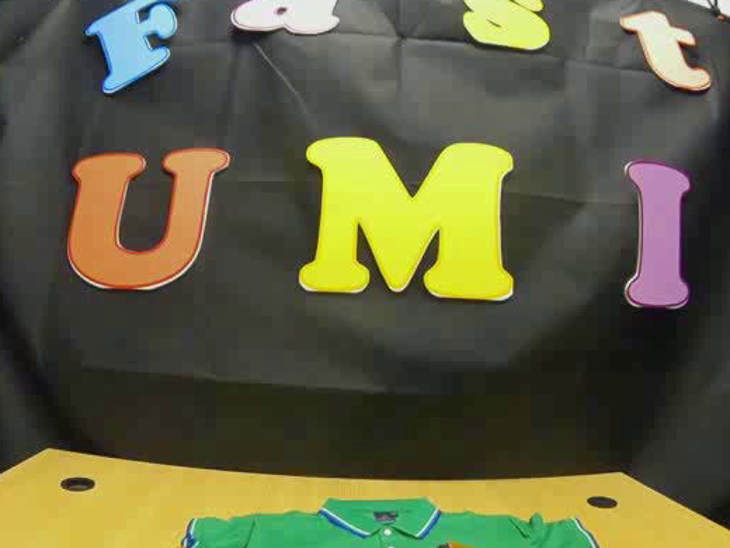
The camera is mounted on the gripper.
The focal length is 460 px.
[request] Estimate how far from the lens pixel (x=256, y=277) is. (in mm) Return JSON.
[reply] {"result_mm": 731}
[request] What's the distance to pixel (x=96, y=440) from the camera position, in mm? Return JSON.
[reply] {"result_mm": 656}
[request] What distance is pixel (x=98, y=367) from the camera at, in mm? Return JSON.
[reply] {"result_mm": 670}
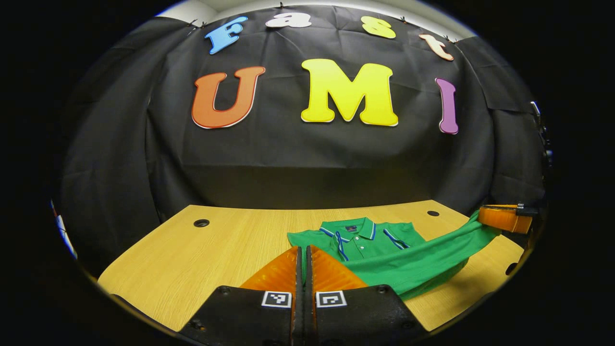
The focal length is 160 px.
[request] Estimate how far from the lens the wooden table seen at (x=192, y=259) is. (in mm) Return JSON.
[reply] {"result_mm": 231}
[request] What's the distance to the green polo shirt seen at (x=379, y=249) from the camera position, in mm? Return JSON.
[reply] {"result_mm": 303}
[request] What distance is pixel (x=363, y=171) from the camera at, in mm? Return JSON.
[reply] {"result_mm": 527}
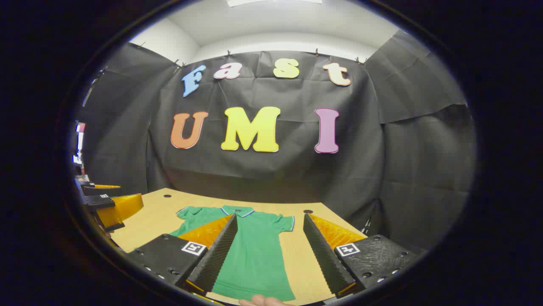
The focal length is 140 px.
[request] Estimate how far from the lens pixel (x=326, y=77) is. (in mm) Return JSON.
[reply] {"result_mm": 788}
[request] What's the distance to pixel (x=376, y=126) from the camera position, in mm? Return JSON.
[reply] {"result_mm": 694}
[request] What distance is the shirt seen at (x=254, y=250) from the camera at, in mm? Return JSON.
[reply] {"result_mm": 344}
